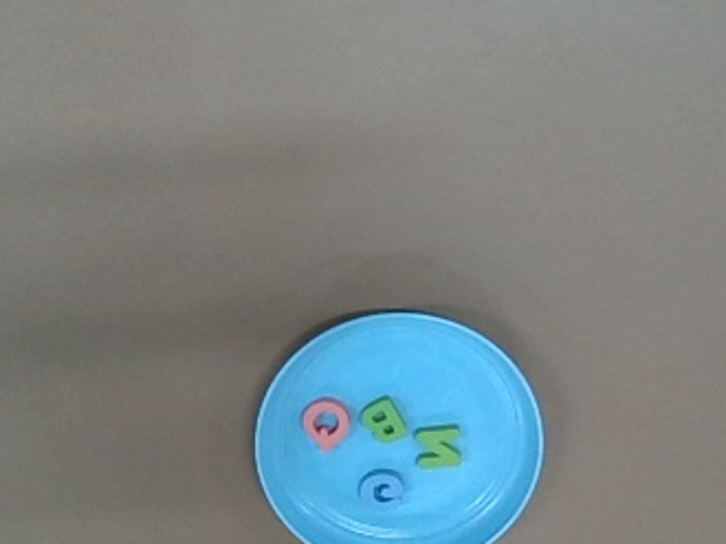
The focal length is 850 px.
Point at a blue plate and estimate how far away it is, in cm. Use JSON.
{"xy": [401, 434], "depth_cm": 59.8}
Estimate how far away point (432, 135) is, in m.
0.551
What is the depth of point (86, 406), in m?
0.596
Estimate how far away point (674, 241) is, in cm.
57.2
